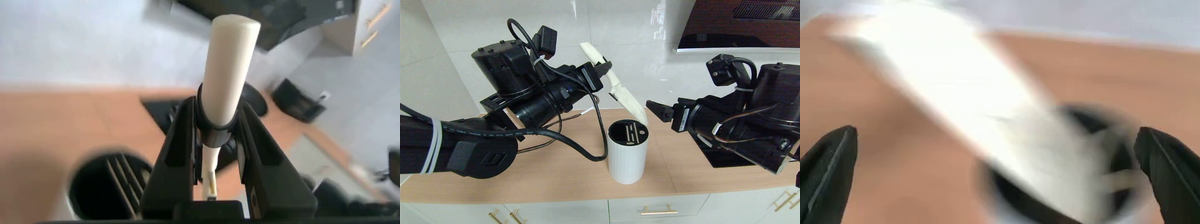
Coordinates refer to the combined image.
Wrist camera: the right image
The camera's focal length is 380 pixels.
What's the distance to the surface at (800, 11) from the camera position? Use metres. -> 1.018 m from the camera.
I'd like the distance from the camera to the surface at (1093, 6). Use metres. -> 0.676 m.
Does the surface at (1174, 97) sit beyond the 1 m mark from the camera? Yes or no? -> No.
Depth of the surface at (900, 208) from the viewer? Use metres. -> Approximately 0.547 m.
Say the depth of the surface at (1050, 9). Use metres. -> About 0.713 m from the camera.
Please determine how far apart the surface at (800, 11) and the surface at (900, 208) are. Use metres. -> Looks like 0.749 m.
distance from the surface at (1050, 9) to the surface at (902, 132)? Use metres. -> I get 0.353 m.
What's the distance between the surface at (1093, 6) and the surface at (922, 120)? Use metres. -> 0.363 m
